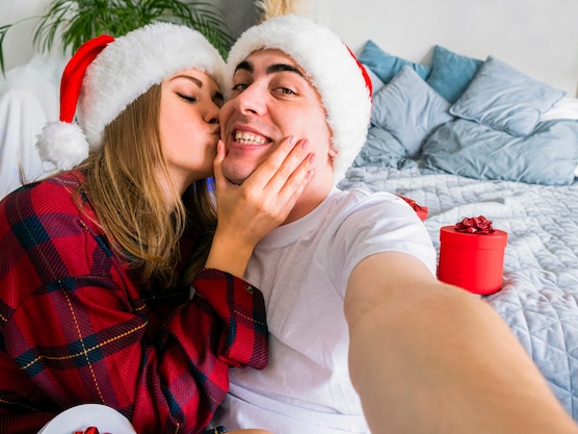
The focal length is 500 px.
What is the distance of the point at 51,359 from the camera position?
84 centimetres

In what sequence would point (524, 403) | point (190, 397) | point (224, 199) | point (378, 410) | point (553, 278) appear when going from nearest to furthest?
1. point (524, 403)
2. point (378, 410)
3. point (190, 397)
4. point (224, 199)
5. point (553, 278)

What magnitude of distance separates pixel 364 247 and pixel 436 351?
286 mm

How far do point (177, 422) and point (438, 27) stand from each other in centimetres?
331

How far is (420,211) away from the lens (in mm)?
1658

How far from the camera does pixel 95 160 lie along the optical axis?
113 centimetres

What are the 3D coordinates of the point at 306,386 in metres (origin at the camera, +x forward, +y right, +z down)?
(0.82, 0.03, 0.28)

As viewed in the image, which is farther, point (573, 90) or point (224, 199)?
point (573, 90)

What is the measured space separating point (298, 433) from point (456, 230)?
34.0 inches

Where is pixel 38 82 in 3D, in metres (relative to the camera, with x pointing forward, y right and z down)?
(2.86, -1.41, -0.76)

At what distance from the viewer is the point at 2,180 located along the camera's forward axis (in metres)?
2.48

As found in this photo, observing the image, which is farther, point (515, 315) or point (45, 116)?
point (45, 116)

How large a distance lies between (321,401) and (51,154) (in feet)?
2.54

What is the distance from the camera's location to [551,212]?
2133 mm

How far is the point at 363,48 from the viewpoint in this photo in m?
3.53

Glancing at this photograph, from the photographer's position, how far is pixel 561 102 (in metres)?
2.99

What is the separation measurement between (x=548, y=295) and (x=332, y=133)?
0.72m

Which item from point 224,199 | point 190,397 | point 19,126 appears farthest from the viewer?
point 19,126

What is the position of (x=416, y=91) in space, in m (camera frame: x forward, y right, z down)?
(3.13, 0.80, -0.79)

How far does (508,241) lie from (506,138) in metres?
1.25

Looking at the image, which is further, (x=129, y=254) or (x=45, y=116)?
(x=45, y=116)

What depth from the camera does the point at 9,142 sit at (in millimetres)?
2598

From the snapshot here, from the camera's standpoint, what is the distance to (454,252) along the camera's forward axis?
142 centimetres
